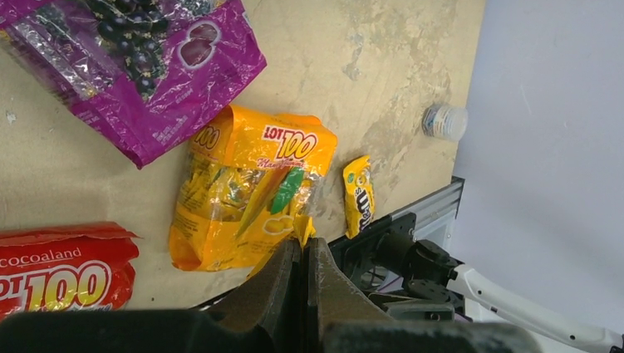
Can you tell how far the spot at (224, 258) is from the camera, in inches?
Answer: The spot at (224, 258) sits about 13.4 in away.
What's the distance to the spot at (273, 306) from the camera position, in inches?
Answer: It's 3.0 in away.
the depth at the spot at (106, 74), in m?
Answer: About 0.225 m from the camera.
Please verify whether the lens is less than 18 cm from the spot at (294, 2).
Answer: No
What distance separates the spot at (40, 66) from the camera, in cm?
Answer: That's 21.0 cm.
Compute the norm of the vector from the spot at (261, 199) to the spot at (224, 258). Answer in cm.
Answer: Just about 6.6 cm.
